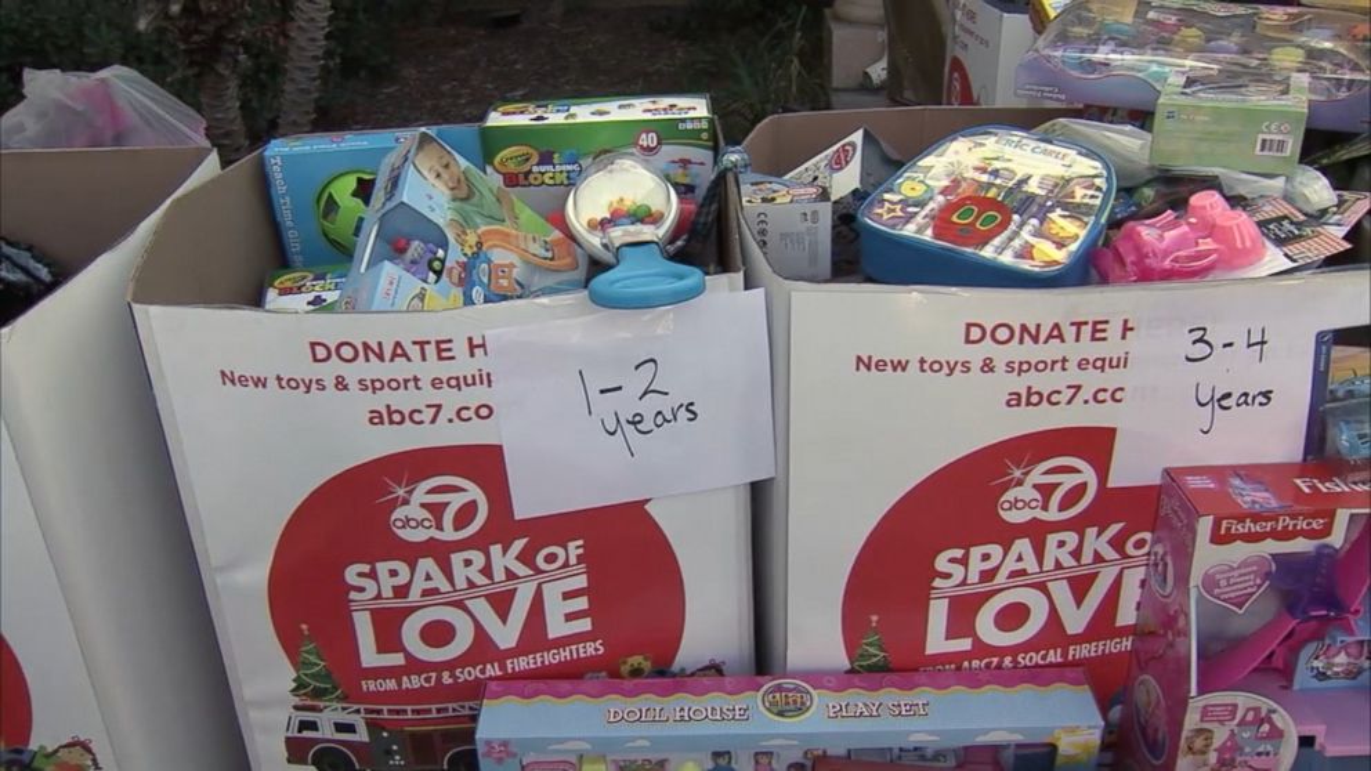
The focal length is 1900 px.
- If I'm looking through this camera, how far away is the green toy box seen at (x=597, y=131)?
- 2.20 metres
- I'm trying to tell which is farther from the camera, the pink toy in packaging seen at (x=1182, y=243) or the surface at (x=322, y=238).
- the surface at (x=322, y=238)
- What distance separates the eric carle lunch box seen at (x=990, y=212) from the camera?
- 1.95 metres
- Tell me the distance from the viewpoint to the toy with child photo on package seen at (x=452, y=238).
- 1.98 metres
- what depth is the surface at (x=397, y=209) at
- 1.97 metres
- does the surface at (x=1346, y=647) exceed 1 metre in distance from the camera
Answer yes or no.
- yes
